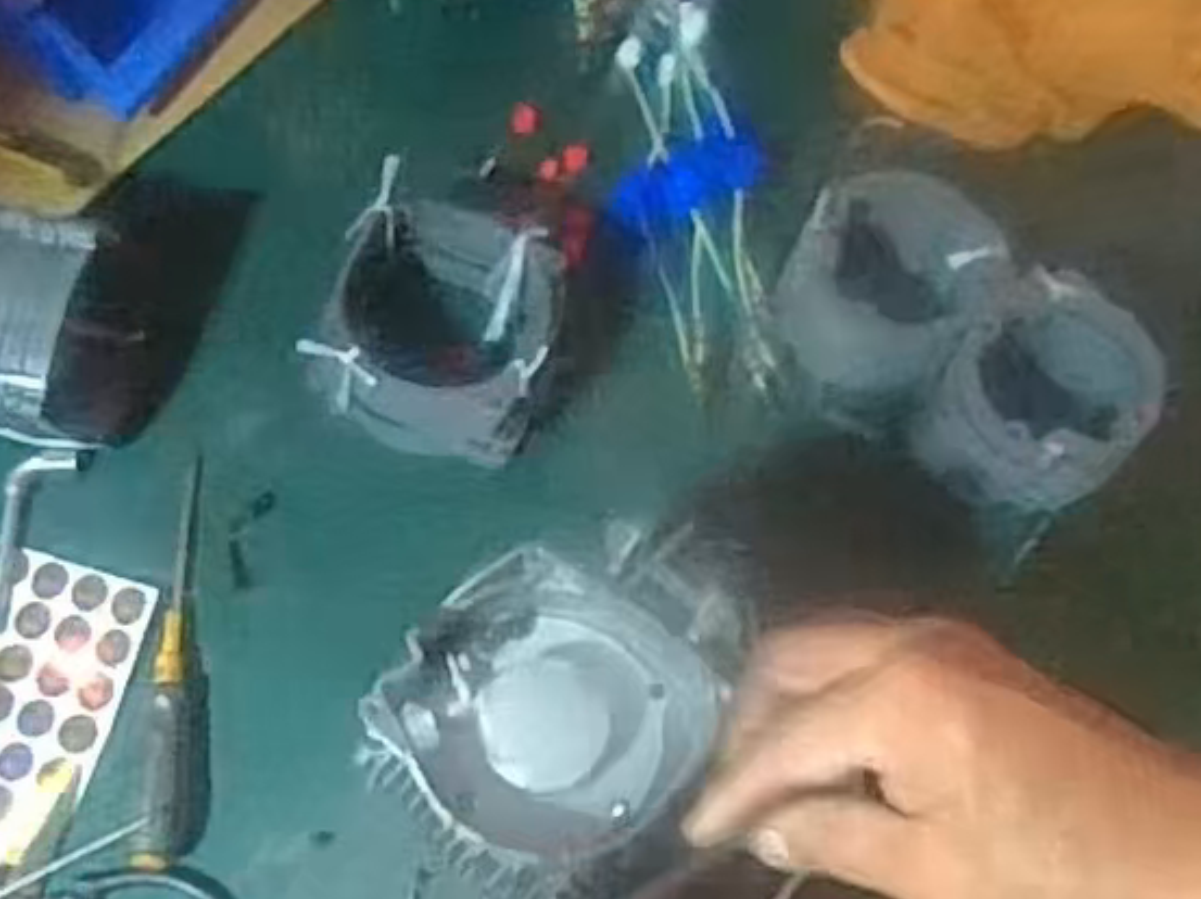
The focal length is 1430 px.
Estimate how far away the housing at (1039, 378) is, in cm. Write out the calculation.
Edges: (1122, 305), (967, 500)
Actual span ≈ 13.2 cm
Span in the image = √((1122 - 967)² + (500 - 305)²) = 249 px
Depth = focal length × actual span / span in the image = 1430 × 13.2 / 249 = 75.8 cm
